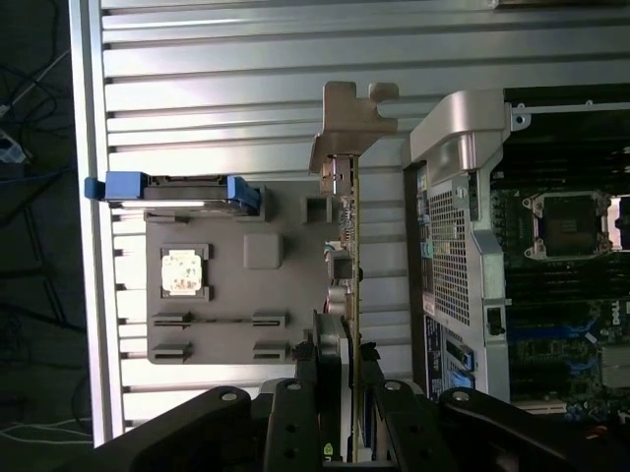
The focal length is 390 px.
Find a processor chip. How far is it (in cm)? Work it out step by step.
Position in the image: (182, 263)
Edges: (182, 250), (182, 295)
Apparent size = 295 - 250 = 45 px
Real size: about 5.0 cm
Distance = focal length * real size / apparent size = 390 * 5.0 / 45 = 43.3 cm
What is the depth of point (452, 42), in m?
0.442
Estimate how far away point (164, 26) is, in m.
0.446
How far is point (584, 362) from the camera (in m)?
0.427
